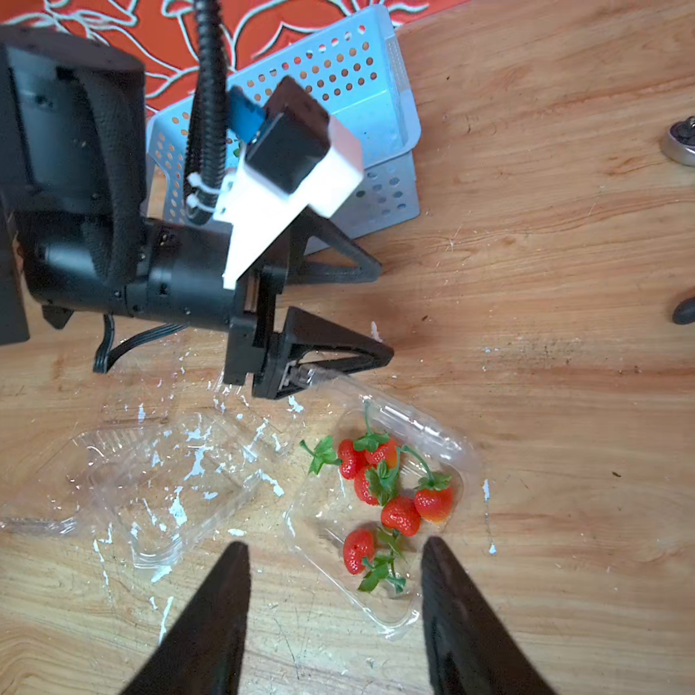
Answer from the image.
What's the camera's distance to the filled container near (x=386, y=628)? Answer in centimetres. Answer in JSON.
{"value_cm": 25.0}
Sideways adjustment for the filled container near (x=386, y=628)? Answer in centimetres. Answer in JSON. Count right as positive.
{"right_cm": 2.9}
